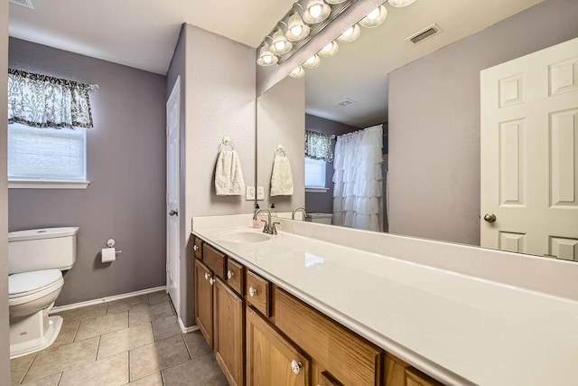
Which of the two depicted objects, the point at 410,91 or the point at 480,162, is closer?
the point at 480,162

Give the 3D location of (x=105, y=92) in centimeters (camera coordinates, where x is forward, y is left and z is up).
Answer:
(231, 177, 97)

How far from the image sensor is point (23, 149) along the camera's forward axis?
6.60 feet

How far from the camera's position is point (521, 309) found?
57 centimetres

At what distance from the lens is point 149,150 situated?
254 cm

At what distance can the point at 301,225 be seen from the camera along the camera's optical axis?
1.58 meters

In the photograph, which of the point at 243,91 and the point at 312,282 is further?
the point at 243,91

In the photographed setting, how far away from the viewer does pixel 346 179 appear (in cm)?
131

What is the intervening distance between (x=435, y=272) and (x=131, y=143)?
2.77 meters

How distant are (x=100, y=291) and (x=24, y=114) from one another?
1663 mm

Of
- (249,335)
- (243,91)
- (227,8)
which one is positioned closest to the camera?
(249,335)

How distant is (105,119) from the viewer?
231 centimetres

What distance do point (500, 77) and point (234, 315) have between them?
137cm

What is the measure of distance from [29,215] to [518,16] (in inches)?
127

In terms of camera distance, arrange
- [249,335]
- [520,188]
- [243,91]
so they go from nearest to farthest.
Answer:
[520,188]
[249,335]
[243,91]

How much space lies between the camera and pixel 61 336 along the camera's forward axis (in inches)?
69.4

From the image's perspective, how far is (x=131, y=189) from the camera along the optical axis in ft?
8.04

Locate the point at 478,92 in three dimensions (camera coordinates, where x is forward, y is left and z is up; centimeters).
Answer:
(81, -64, 34)

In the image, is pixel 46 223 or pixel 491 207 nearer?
pixel 491 207

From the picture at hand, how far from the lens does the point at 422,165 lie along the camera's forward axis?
3.16 ft

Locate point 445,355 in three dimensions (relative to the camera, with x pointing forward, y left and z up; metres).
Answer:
(0.39, -0.25, -0.26)

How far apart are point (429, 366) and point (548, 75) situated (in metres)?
0.83

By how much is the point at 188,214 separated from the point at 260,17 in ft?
5.02
